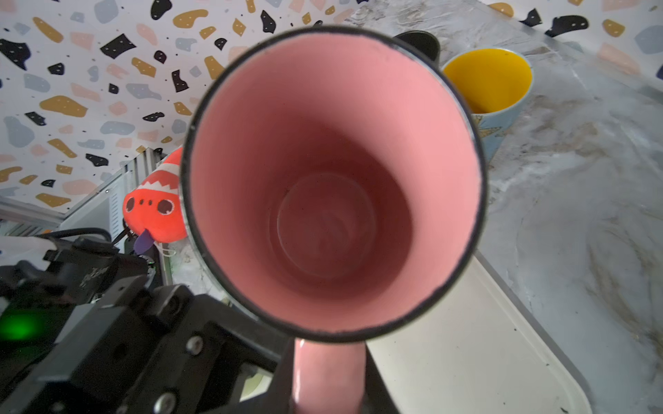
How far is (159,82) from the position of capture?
0.51 m

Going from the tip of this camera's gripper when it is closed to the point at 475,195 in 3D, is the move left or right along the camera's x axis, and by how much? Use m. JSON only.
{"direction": "right", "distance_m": 0.044}

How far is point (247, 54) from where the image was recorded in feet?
0.23

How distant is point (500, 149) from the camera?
0.32 metres

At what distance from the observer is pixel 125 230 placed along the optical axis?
1.569 feet

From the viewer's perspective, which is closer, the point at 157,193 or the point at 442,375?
the point at 442,375

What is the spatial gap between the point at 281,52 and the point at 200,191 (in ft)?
0.16

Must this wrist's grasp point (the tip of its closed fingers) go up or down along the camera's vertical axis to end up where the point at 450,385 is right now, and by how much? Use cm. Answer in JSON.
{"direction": "down", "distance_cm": 12.7}

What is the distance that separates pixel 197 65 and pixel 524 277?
673 millimetres

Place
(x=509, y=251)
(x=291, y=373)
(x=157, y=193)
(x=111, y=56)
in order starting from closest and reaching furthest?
1. (x=291, y=373)
2. (x=509, y=251)
3. (x=157, y=193)
4. (x=111, y=56)

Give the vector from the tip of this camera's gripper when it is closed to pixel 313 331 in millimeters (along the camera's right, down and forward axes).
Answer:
(-2, -21, -37)

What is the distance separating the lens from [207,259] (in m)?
0.06

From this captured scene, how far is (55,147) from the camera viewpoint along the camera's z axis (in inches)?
19.80

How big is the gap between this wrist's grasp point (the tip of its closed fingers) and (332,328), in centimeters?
3.9

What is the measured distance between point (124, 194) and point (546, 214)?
2.580 feet

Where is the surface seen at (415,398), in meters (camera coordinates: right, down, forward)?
(0.096, 0.195, 0.250)

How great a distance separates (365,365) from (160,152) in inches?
28.32

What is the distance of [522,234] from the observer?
274 millimetres

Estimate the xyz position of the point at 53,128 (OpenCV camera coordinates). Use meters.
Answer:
(-0.561, -0.147, 0.480)

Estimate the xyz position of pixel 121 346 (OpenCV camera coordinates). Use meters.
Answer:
(-0.084, 0.054, 0.095)

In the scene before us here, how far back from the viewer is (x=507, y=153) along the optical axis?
311mm

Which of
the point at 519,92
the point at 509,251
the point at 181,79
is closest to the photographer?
the point at 519,92

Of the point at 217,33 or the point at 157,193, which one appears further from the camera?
the point at 217,33

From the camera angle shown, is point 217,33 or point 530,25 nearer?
point 530,25

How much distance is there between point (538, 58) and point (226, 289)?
49.6 centimetres

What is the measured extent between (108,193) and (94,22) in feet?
1.15

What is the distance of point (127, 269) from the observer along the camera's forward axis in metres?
0.39
